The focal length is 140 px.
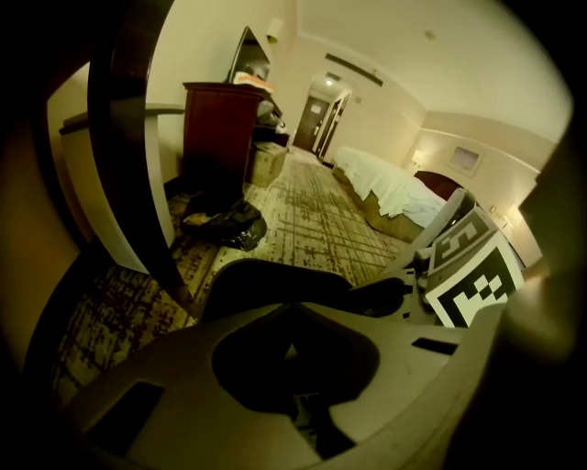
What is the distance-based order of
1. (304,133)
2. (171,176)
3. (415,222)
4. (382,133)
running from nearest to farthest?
(171,176)
(415,222)
(382,133)
(304,133)

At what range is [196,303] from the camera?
39.3 centimetres

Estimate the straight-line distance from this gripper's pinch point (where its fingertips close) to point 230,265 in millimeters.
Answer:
169

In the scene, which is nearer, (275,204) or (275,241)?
(275,241)

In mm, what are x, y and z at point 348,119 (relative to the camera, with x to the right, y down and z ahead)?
(1381, -2680, 2670)

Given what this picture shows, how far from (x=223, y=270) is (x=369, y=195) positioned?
1592 mm

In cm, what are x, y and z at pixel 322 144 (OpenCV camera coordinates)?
(93.2, -254.0, 363.4)

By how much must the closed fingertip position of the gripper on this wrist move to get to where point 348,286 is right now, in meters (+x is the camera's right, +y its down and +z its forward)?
(0.116, 0.067, 0.166)

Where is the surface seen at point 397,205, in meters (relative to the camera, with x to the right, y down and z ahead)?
(0.927, -0.226, 1.020)

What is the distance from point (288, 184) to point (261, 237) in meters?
0.954

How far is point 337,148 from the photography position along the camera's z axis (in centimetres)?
310.1

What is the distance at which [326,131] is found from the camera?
3445mm

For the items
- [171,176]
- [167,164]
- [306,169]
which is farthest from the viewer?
[306,169]

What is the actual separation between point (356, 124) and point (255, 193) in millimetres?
3373

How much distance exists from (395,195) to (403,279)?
123.9cm

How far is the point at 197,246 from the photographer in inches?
22.29

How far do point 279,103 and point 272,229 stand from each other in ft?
10.263

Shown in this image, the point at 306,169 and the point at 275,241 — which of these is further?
the point at 306,169

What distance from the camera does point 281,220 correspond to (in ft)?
2.993

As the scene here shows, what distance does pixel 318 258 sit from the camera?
2.487 ft

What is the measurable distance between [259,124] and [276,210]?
22.72 inches

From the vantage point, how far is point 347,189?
6.418 feet

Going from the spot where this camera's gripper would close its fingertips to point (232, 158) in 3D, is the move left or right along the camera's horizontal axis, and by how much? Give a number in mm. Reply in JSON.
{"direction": "left", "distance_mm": 337}

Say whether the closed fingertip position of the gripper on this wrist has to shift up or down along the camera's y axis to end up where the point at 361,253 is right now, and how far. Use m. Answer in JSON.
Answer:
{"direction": "down", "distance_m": 0.109}

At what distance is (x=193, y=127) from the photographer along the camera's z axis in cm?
56.8

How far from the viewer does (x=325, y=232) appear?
0.974 metres

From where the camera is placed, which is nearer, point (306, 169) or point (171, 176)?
point (171, 176)
